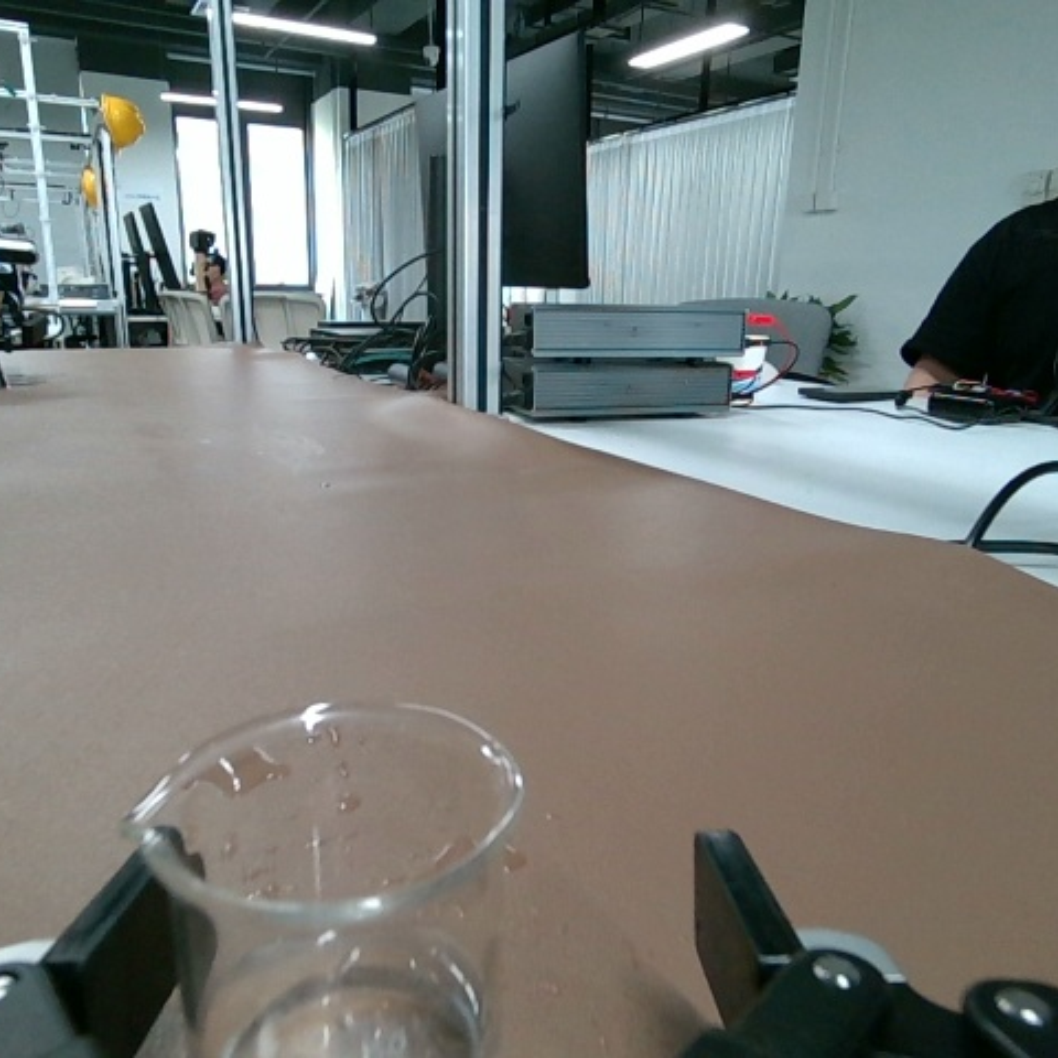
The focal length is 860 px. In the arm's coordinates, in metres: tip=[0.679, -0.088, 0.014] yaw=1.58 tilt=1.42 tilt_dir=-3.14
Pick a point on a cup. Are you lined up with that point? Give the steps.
Cup: pixel (325, 843)
Spot straight below the gripper: (446, 879)
Error right in the picture ≈ -0.025 m
Error up in the picture ≈ 0.006 m
Picture right, in the arm's axes = (cos(yaw), sin(yaw)) = (cos(1.58), sin(1.58)) = (-0.009, 1.000)
Picture up, in the arm's axes = (-sin(yaw), cos(yaw)) = (-1.000, -0.009)
Move = error right × picture right + error up × picture up = -0.025 × (-0.009, 1.000) + 0.006 × (-1.000, -0.009) = (-0.006, -0.025) m
Goal = tip + move = (0.679, -0.088) + (-0.006, -0.025) = (0.673, -0.113) m
Length of the move = √((-0.006)² + (-0.025)²) = 0.026 m
Lined up (within 0.02 m)? 0.026 ≥ 0.02, so no
